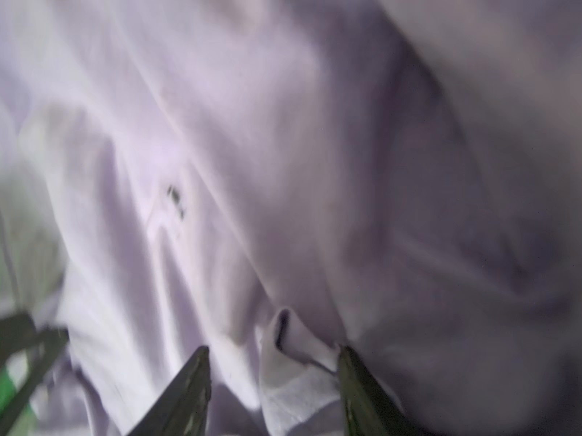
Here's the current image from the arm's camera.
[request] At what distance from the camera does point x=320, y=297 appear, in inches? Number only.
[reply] 3.9
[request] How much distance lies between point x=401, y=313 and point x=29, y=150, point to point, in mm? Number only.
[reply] 223
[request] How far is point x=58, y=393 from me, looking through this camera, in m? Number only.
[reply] 0.172
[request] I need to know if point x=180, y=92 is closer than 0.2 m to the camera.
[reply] yes
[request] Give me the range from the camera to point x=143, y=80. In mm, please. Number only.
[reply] 104
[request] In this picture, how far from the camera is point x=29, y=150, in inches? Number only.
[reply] 5.7
